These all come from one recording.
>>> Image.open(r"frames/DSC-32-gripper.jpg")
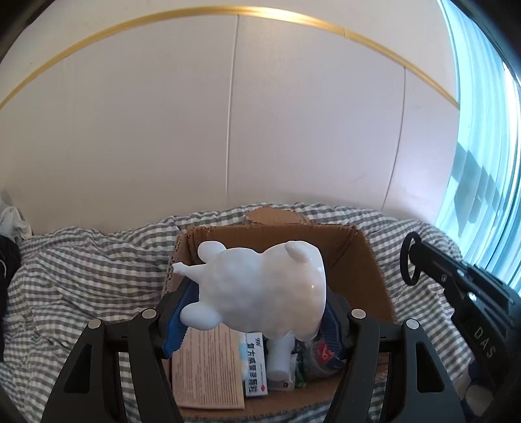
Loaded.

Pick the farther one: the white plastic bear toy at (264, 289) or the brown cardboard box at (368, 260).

The brown cardboard box is further.

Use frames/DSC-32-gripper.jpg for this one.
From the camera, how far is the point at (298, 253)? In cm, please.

Maybe 7.7 centimetres.

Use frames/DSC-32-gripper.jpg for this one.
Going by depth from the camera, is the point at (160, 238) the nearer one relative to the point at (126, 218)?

yes

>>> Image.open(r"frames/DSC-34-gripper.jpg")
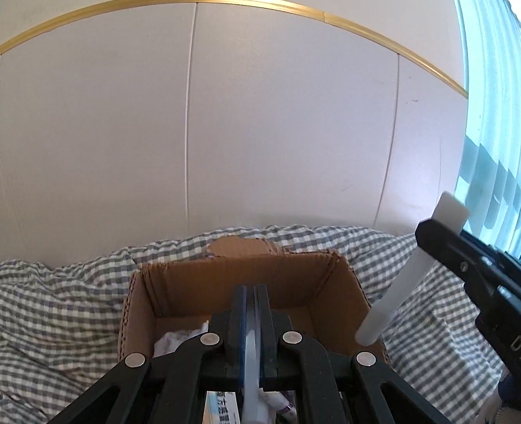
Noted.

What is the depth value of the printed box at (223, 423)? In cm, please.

About 18.2 centimetres from the camera.

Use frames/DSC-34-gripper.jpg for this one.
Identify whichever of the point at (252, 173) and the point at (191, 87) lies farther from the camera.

I think the point at (252, 173).

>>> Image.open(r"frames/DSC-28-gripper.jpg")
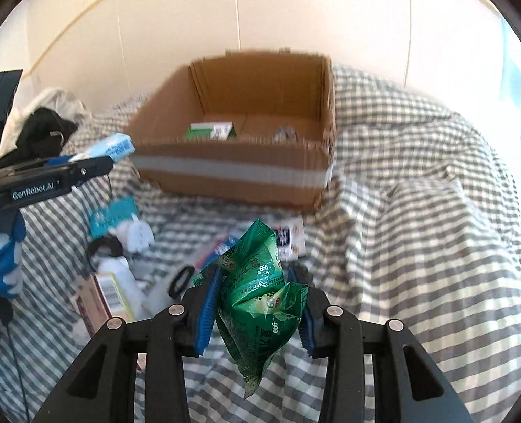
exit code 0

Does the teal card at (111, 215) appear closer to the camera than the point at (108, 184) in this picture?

yes

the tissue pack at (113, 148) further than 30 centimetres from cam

no

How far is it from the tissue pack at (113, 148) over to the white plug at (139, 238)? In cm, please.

Just about 14.6 centimetres.

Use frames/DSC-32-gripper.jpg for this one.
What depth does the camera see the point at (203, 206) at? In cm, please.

Somewhere near 39.6 centimetres.

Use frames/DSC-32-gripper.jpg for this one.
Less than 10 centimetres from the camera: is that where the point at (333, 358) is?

no

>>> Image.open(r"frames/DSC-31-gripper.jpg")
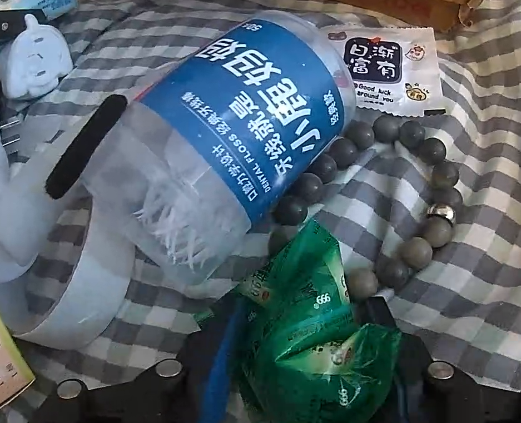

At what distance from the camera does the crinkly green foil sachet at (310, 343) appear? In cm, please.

Depth: 8.8 centimetres.

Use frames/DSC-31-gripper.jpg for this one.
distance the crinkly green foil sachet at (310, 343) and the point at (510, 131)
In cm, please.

About 13.5 centimetres, straight-line.

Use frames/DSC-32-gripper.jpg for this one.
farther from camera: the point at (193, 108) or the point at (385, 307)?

The point at (193, 108) is further away.

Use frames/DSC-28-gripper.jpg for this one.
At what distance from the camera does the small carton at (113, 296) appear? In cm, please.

Its depth is about 15.8 centimetres.

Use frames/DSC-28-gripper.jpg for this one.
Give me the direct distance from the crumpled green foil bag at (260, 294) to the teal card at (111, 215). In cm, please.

Roughly 34.2 centimetres.

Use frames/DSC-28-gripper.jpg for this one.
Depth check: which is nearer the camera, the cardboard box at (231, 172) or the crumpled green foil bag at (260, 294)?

The nearer one is the crumpled green foil bag.

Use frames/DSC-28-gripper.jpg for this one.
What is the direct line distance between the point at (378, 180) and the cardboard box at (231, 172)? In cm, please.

Roughly 24.3 centimetres.

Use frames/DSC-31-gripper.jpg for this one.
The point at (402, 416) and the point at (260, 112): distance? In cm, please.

They're about 9.0 centimetres apart.

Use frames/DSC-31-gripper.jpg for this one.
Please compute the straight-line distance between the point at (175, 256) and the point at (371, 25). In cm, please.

Somewhere around 15.9 centimetres.

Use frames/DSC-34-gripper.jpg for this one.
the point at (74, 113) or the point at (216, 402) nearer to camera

The point at (216, 402) is the nearer one.

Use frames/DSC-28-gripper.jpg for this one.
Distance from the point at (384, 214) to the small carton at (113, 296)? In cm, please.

33.6 centimetres

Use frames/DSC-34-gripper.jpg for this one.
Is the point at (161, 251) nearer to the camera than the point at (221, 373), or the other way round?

The point at (221, 373) is closer to the camera.

